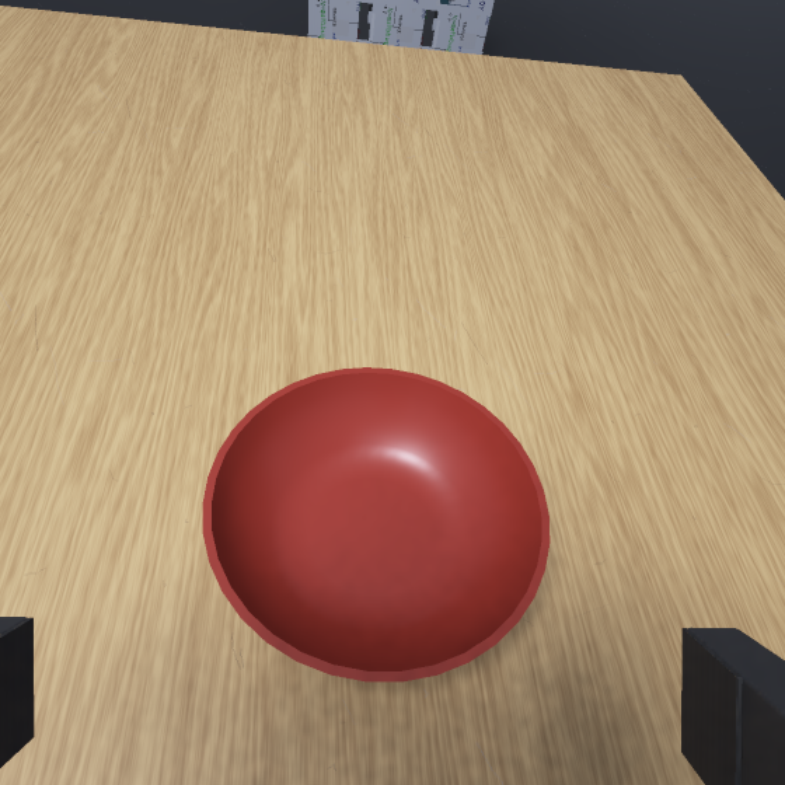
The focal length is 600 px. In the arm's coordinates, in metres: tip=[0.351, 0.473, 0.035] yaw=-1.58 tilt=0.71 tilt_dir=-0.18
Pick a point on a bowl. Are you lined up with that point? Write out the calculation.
Bowl: at (376, 524)
Going straight down, the gripper lands at: (326, 779)
Error right in the picture ~ 0.012 m
Error up in the picture ~ 0.087 m
Picture right, in the arm's axes = (cos(yaw), sin(yaw)) = (cos(-1.58), sin(-1.58)) = (-0.009, -1.000)
Picture up, in the arm's axes = (-sin(yaw), cos(yaw)) = (1.000, -0.009)
Move = error right * picture right + error up * picture up = 0.012 * (-0.009, -1.000) + 0.087 * (1.000, -0.009) = (0.087, -0.013) m
New position = tip + move = (0.351, 0.473) + (0.087, -0.013) = (0.438, 0.460) m
Length of the move = sqrt(0.087**2 + (-0.013)**2) = 0.088 m
Lined up (within 0.02 m)? 0.088 >= 0.02, so no
